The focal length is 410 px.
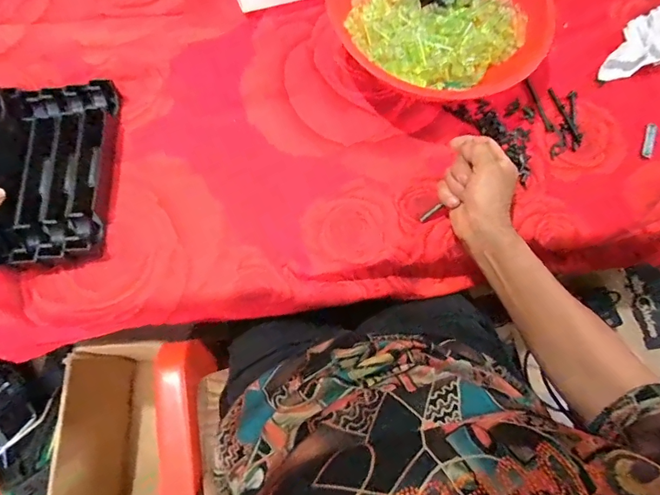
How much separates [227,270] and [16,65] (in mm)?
356

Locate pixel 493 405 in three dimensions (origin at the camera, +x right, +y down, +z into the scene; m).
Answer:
(0.132, 0.127, 0.331)

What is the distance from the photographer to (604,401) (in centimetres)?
35.9

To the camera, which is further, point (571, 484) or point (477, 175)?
point (477, 175)

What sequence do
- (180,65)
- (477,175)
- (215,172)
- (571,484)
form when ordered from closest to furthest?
(571,484) → (477,175) → (215,172) → (180,65)

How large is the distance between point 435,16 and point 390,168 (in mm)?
199

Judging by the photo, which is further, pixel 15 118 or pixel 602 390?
pixel 15 118

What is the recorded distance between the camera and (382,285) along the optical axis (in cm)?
47.6

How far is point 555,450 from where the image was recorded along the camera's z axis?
254mm

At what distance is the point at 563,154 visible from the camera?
0.490 meters

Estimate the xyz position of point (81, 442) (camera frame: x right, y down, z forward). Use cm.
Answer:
(-41.6, 32.7, 71.4)

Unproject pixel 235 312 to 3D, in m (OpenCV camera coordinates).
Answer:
(-0.103, 0.071, 0.454)

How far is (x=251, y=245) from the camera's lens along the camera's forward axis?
0.442m

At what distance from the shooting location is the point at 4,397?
30.36 inches

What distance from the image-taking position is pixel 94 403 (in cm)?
72.8

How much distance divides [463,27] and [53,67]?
0.489m

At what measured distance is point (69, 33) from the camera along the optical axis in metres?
0.523

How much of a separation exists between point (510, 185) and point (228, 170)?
0.298m

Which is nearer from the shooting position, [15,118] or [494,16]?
[15,118]

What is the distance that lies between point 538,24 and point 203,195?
43.2 centimetres

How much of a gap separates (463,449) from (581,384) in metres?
0.178

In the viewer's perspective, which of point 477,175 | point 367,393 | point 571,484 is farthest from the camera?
point 477,175

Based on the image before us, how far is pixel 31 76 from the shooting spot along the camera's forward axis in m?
0.483
